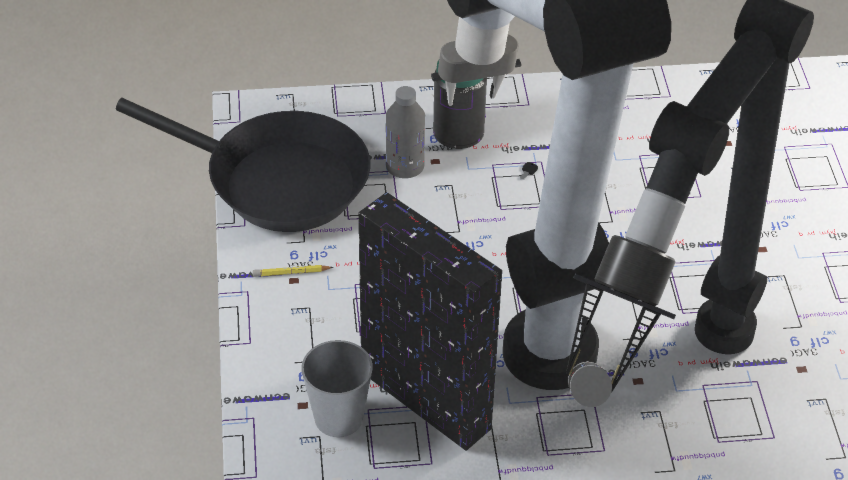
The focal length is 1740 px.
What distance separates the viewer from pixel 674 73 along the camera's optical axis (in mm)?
2811

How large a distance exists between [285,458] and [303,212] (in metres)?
0.447

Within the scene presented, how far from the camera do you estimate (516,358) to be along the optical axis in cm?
234.4

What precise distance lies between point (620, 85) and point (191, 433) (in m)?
1.610

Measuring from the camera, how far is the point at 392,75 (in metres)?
4.047

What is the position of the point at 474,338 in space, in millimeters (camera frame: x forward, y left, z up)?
(2120, -61, -120)

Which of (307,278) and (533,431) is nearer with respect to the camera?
(533,431)

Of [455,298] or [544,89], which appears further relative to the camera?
[544,89]

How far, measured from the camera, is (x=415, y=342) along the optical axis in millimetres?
2218

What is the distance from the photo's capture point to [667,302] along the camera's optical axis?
2.466 m

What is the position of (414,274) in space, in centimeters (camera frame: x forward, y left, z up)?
(213.0, 1.2, -4.2)

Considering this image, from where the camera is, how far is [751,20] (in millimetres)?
1960

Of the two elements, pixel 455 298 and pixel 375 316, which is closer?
pixel 455 298

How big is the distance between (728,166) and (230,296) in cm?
78.9

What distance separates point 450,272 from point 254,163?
2.155 feet

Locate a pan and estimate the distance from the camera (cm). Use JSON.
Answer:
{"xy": [278, 165], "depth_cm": 264.3}

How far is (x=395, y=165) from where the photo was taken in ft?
8.591

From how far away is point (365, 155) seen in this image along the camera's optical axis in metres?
2.606

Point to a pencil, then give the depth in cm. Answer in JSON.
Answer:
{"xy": [290, 270], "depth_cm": 248.6}
